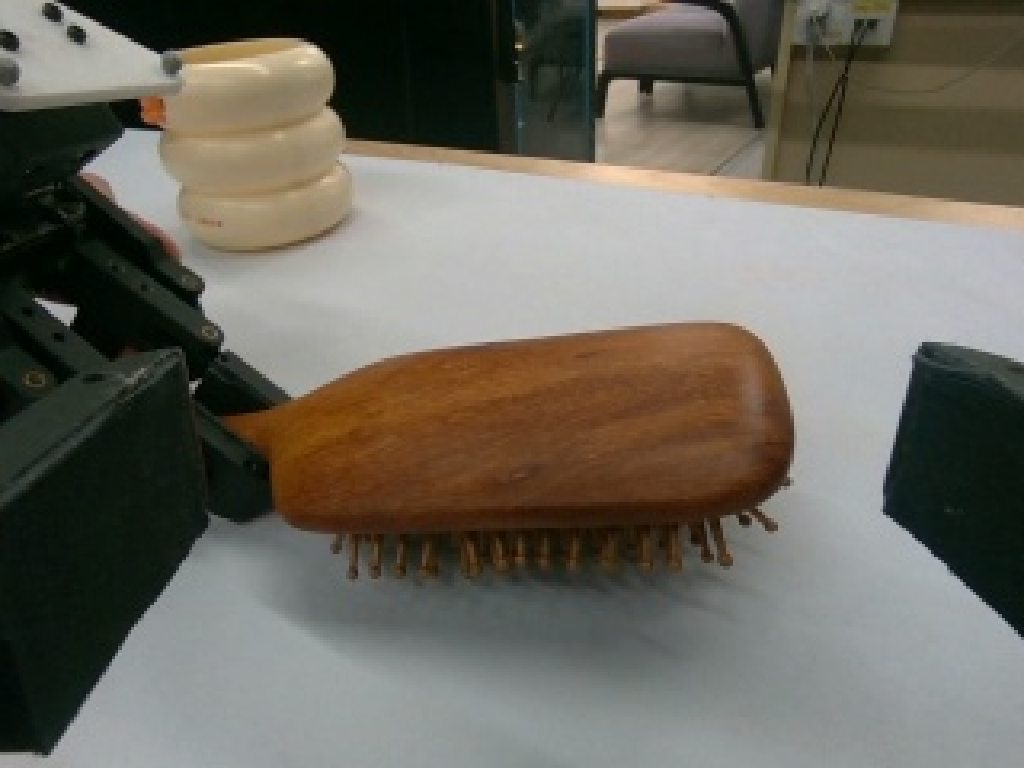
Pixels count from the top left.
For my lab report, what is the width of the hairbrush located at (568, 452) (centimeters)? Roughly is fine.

6

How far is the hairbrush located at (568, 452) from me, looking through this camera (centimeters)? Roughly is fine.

15

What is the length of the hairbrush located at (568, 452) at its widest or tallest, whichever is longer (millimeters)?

122

